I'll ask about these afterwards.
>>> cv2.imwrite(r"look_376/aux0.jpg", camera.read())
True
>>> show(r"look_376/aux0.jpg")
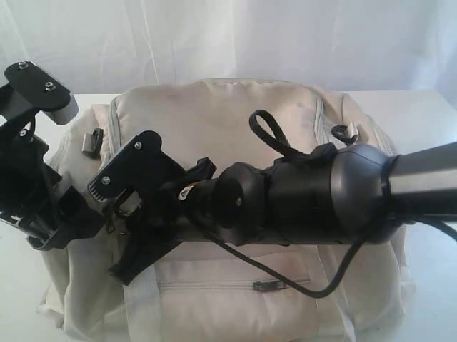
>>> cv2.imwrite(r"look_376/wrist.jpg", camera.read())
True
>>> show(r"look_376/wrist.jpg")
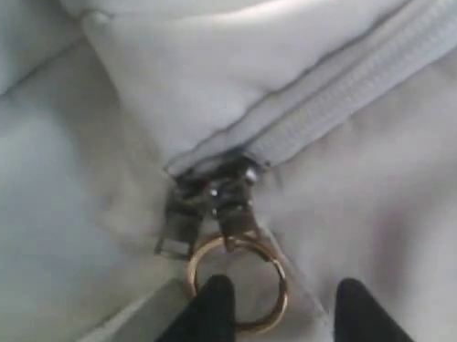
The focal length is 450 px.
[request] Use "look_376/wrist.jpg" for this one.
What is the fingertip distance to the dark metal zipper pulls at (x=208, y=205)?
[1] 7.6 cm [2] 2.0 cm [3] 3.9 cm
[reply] 3
